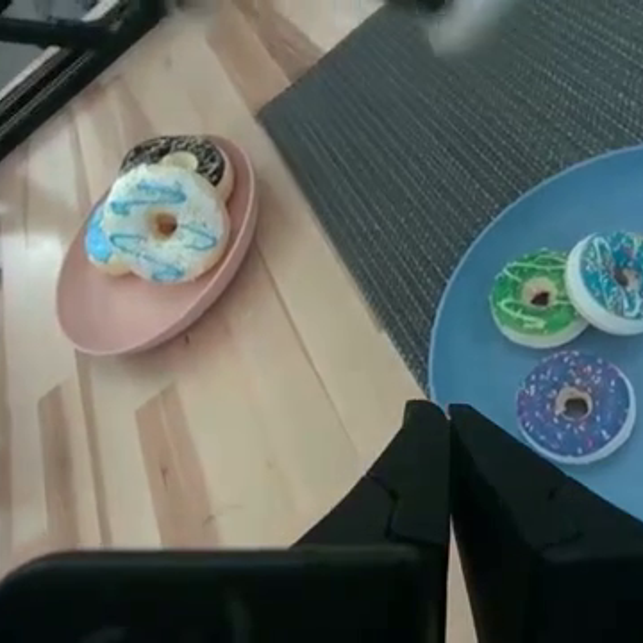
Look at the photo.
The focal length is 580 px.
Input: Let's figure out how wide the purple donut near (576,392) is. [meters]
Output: about 0.049 meters
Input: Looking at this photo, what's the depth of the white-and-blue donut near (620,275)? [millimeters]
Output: about 249 millimeters
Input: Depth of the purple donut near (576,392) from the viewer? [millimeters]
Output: about 246 millimeters
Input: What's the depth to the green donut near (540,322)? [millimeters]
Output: about 262 millimeters
